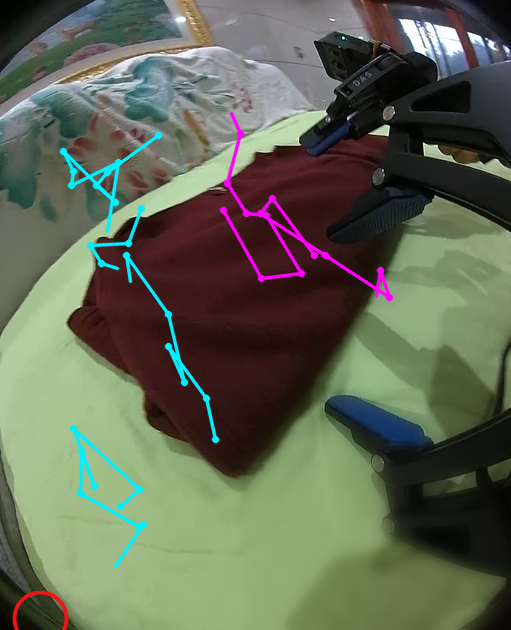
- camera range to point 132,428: 12.2 cm
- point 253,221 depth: 16.3 cm
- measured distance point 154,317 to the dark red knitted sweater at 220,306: 4.0 cm
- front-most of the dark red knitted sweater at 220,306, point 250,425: Point 250,425
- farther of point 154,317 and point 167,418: Point 154,317
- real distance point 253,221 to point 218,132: 52.5 cm
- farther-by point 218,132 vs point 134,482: 37.8 cm
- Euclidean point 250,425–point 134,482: 8.1 cm
